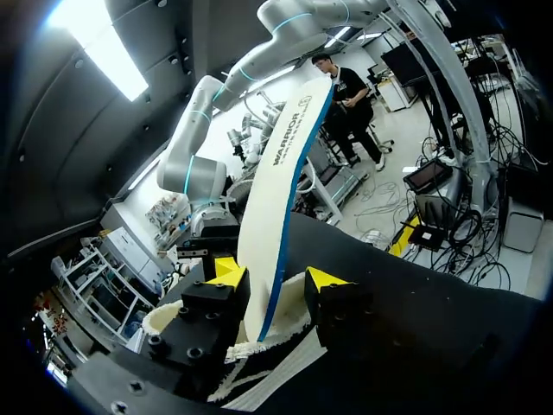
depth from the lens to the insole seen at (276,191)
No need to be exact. The depth is 12 centimetres.
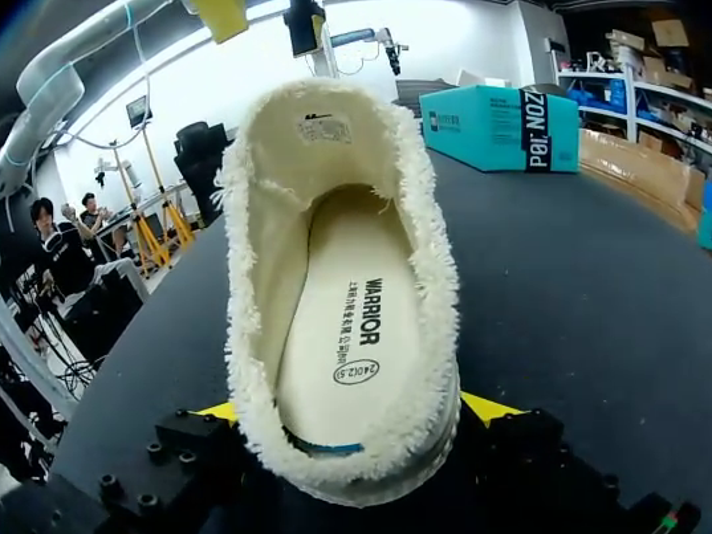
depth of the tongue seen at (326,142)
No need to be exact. The depth is 12 centimetres.
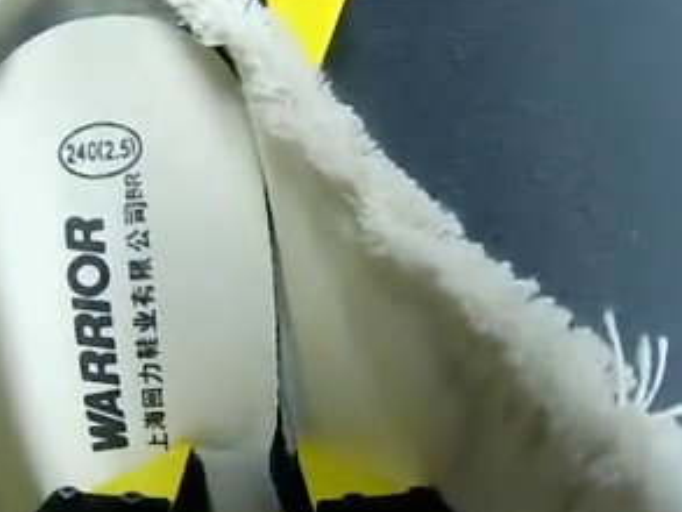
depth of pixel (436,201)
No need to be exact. The depth is 12 centimetres.
